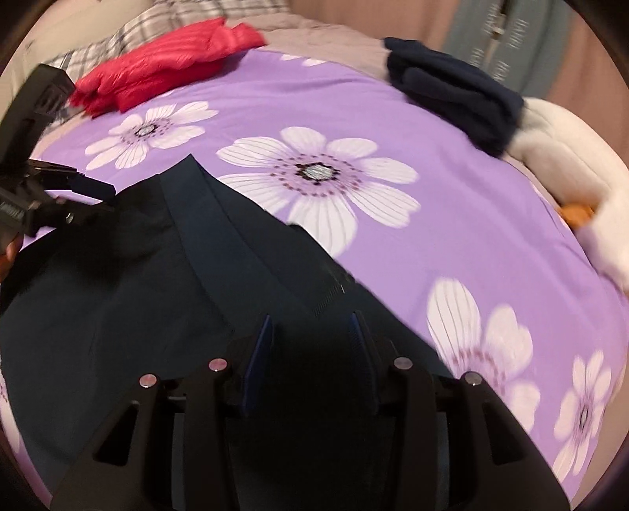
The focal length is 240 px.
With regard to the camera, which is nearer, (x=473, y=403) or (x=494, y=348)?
(x=473, y=403)

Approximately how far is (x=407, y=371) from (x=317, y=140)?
34.1 cm

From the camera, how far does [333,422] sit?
11.2 centimetres

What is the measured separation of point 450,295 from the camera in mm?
219

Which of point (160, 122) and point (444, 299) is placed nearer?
point (444, 299)

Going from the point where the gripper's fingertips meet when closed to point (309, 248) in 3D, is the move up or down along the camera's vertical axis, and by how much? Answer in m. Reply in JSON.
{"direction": "up", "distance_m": 0.044}

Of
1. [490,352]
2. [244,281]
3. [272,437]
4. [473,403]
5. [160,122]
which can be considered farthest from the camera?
[160,122]

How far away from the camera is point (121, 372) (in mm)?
110

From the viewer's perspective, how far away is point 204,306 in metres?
0.147

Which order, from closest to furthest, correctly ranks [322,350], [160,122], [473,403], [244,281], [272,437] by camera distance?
[473,403]
[272,437]
[322,350]
[244,281]
[160,122]

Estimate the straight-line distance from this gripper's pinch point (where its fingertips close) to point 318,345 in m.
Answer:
0.020

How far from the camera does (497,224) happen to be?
0.284 m

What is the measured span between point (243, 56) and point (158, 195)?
22.16 inches

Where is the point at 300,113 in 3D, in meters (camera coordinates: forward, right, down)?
(0.379, -0.020, -0.258)

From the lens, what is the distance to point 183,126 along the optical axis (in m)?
0.337

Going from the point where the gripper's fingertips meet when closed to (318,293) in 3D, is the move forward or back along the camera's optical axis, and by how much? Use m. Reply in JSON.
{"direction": "forward", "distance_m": 0.035}

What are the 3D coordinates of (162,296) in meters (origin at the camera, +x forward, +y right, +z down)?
(0.147, -0.105, 0.027)

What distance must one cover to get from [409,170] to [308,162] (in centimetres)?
15.1

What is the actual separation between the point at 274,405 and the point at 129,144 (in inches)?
17.91

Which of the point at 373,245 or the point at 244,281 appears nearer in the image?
the point at 244,281

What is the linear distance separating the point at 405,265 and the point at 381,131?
0.251 metres

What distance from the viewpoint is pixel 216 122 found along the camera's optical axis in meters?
0.345

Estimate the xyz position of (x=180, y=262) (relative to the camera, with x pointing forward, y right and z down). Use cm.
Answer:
(16.5, -9.9, 0.3)

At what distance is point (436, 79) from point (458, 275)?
325 mm

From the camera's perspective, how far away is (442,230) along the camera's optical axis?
0.265 m

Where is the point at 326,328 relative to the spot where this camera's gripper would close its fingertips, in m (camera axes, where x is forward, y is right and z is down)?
(0.018, 0.008, 0.008)

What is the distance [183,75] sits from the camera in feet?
1.393
